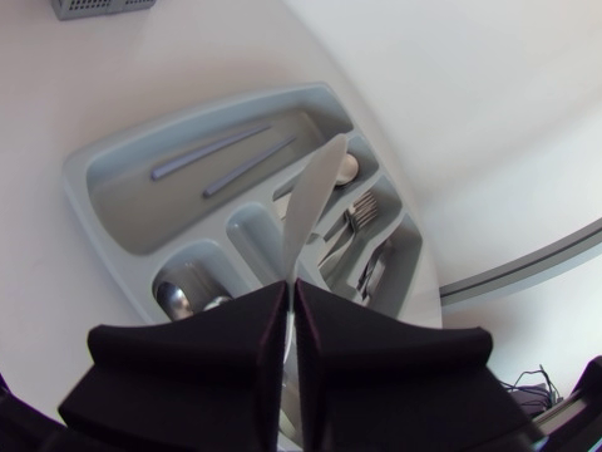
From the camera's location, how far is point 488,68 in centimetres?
48.0

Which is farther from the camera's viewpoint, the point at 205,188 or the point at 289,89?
the point at 289,89

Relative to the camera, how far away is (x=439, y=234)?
2.427 feet

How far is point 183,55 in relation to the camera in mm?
276

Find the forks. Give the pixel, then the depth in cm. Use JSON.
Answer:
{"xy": [359, 212], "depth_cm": 38.8}

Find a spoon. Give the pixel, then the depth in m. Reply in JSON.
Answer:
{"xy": [171, 299], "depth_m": 0.167}

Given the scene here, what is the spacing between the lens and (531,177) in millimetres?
539

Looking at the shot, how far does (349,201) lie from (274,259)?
0.15 meters

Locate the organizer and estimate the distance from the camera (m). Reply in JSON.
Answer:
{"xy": [90, 207], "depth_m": 0.136}

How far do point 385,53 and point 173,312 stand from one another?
69.3cm

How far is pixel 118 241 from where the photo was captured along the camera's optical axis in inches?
6.62

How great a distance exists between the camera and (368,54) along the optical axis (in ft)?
1.98

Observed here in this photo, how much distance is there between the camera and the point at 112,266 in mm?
137

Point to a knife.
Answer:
(317, 202)

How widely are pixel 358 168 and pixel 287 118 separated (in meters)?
0.12

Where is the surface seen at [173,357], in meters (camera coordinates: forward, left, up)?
(0.037, 0.019, -0.020)

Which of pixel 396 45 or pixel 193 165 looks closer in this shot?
pixel 193 165

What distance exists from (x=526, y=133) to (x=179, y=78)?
720 millimetres

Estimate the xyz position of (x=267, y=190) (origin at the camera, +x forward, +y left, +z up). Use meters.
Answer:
(0.226, 0.027, 0.028)

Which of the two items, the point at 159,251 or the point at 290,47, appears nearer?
the point at 159,251

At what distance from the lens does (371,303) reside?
0.33 metres
